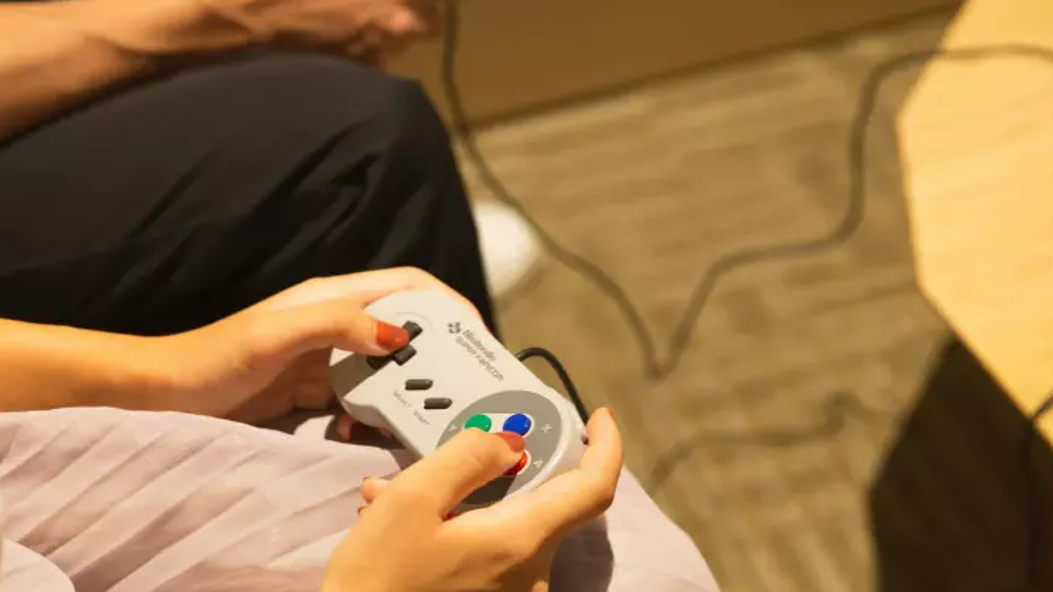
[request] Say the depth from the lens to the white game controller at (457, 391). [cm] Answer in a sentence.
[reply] I'd say 96.2 cm.
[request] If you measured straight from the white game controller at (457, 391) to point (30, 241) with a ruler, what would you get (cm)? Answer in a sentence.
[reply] It's about 27.0 cm.
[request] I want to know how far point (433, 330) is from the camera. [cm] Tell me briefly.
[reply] About 99.0 cm from the camera.
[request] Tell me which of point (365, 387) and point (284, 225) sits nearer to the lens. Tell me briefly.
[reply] Point (365, 387), by the look of it.
